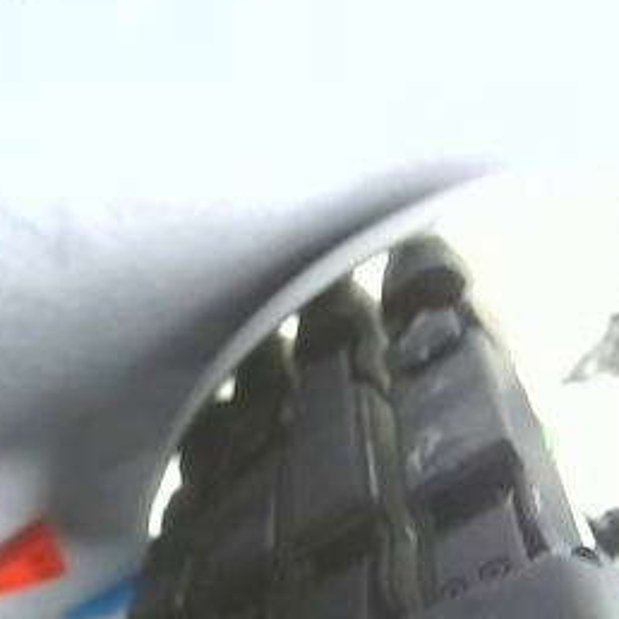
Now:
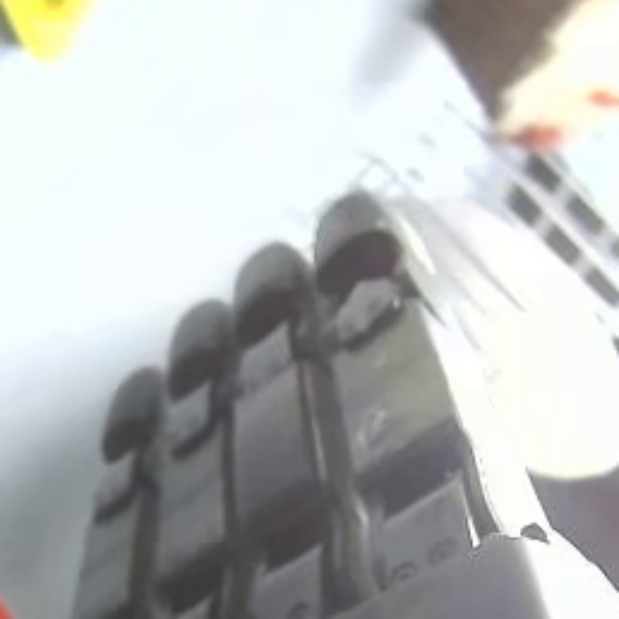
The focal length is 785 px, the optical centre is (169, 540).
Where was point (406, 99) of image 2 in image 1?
out of view
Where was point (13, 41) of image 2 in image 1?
out of view
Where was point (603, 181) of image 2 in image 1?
out of view
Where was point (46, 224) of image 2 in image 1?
out of view
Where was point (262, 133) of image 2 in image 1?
out of view
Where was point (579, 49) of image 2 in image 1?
out of view
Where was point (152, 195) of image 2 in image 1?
out of view
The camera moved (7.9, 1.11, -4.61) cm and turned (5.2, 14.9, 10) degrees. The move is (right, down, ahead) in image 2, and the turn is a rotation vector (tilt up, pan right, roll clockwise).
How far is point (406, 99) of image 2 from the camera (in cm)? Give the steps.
Match in image 1: out of view, so can't triangulate
Depth by eye ≈ 35.8 cm
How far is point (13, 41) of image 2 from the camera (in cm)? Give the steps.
Match in image 1: out of view, so can't triangulate
Depth by eye ≈ 19.1 cm
